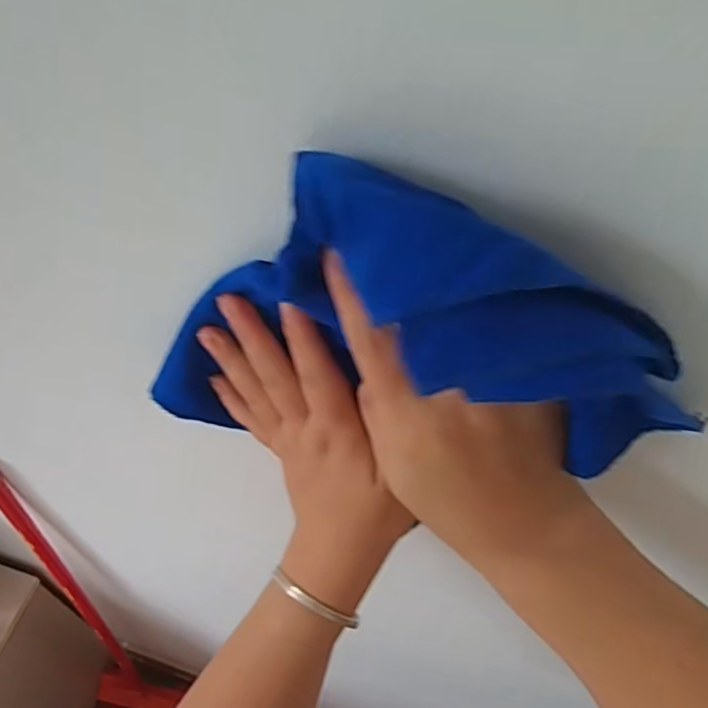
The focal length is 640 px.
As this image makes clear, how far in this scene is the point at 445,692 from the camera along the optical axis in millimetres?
981

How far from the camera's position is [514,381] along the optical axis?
0.211m

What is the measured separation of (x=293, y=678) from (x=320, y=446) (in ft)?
0.469

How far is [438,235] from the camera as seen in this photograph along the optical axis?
20.6cm

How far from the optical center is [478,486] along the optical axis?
0.880 feet

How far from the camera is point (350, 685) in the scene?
998 mm

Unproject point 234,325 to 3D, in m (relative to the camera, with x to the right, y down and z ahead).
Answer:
(-0.058, -0.010, 0.309)

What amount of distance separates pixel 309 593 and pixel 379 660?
77.4 cm

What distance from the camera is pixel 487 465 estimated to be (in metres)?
0.261

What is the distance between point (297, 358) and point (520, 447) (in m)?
0.112

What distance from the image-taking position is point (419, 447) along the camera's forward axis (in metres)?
0.259

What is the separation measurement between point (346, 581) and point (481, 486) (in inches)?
4.55

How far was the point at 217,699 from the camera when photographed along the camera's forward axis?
335mm

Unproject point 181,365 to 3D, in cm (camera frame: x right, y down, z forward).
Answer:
(-9.5, 1.0, 34.7)

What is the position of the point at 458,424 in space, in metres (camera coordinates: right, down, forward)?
(0.041, 0.031, 0.253)

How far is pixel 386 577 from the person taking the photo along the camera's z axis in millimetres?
1027
